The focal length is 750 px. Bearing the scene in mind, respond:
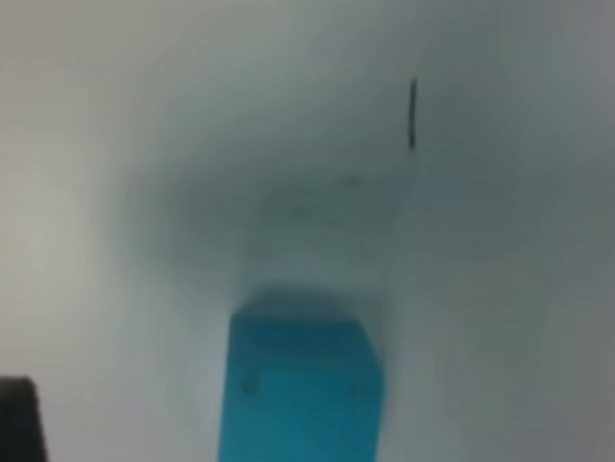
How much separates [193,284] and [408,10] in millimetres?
97

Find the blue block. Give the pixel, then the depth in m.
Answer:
(302, 408), 0.185 m

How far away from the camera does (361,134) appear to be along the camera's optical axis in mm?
211

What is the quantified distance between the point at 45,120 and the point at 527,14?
0.136 metres

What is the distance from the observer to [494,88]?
212 mm

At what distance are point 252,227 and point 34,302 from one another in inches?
2.53

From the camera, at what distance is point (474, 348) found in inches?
8.75

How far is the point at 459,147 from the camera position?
0.701 feet

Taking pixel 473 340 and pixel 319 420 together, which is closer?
pixel 319 420

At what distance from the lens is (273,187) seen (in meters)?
0.211

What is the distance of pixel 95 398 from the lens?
216mm

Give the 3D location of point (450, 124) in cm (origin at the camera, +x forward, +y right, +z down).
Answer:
(21.3, 4.1, -3.0)

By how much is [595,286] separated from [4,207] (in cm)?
16.9

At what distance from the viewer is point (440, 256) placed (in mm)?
218

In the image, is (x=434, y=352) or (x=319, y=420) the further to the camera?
(x=434, y=352)

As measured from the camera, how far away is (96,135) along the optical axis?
0.675 ft

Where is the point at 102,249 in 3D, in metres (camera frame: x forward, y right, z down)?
(0.210, -0.057, 0.005)
